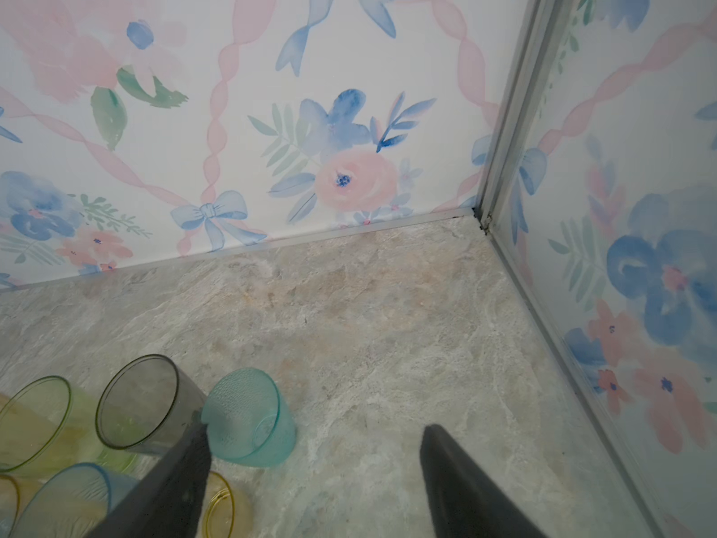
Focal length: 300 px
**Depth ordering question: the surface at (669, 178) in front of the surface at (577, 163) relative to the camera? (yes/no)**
Yes

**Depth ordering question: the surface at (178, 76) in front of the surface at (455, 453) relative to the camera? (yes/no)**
No

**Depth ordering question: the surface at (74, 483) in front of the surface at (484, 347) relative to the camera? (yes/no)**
Yes

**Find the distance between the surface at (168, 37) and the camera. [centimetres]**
It's roughly 35.1 cm from the lens.

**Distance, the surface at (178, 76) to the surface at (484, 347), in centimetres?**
Looks like 54.0 cm.

